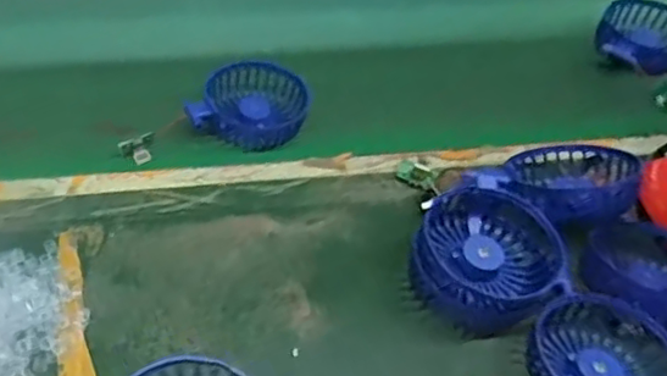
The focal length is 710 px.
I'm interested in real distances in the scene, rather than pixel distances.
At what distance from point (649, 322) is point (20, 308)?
0.411 m

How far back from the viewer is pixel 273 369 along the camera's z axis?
0.465 meters

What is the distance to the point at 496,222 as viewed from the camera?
551 mm

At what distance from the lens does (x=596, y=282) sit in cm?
54.1

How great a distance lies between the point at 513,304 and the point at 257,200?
191 millimetres

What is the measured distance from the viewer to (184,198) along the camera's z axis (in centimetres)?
54.3

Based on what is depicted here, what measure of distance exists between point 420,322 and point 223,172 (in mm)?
188

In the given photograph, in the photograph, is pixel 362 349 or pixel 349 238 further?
pixel 349 238

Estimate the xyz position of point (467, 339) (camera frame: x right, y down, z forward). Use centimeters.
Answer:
(8.6, 10.5, 52.0)

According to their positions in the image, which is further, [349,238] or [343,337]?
[349,238]

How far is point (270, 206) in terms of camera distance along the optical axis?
553mm

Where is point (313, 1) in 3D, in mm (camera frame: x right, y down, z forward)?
(-31, -225, 897)

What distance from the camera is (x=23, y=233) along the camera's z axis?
0.484 m

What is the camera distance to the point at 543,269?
20.70 inches

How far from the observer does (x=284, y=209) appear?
55.6 centimetres

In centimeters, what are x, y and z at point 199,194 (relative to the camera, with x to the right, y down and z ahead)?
(-10.6, 0.5, 54.8)

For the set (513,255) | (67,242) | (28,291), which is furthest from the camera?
(513,255)

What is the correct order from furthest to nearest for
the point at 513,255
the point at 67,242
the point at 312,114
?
the point at 312,114 → the point at 513,255 → the point at 67,242

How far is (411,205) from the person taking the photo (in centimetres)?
58.4

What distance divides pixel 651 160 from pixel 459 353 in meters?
0.249

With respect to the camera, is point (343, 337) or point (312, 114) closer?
point (343, 337)

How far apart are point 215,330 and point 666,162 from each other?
38.2 centimetres

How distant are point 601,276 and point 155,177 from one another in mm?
320
